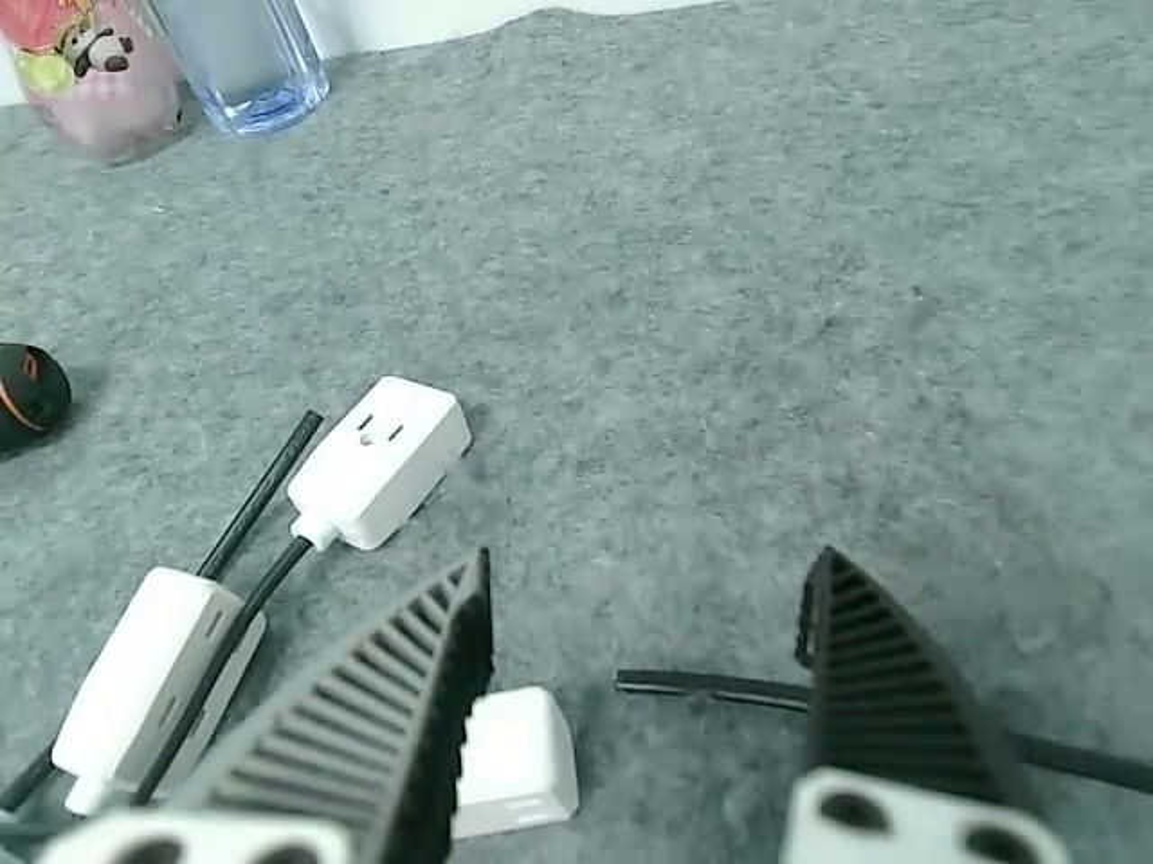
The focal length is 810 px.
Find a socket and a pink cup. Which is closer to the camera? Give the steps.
Socket: pixel (381, 459), depth: about 22.0 cm
Pink cup: pixel (90, 74), depth: about 35.1 cm
Comparison: 22.0 < 35.1
Closer to the camera: socket
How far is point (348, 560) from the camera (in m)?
0.23
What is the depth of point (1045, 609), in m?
0.19
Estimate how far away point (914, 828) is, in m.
0.07
